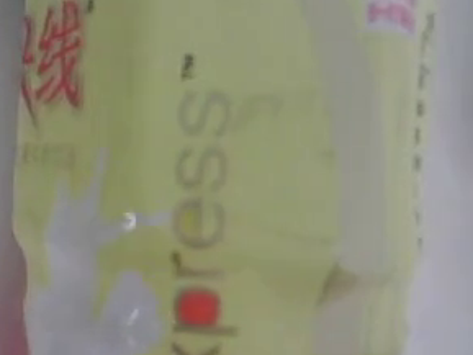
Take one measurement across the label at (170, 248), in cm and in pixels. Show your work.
True span ≈ 5.6 cm
Edge pixels: (17, 240), (413, 263)
Span in pixels = √((413 − 17)² + (263 − 240)²) = 397 px
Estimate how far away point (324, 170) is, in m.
0.102
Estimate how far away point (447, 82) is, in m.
0.165
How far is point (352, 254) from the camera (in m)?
0.104
